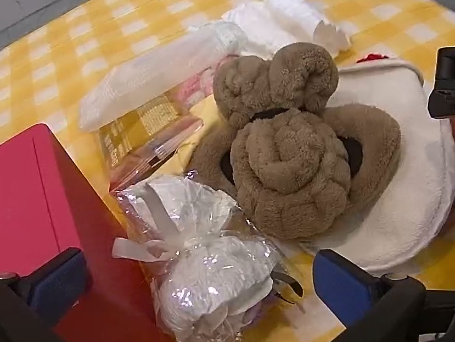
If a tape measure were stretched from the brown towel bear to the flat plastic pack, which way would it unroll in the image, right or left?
Left
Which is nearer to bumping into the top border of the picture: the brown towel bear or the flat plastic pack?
The flat plastic pack
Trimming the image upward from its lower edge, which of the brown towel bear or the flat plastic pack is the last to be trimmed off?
The flat plastic pack
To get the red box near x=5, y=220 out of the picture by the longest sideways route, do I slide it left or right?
Right
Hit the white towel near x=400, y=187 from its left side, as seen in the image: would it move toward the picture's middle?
No
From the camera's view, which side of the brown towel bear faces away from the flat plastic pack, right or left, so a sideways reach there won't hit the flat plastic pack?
Right
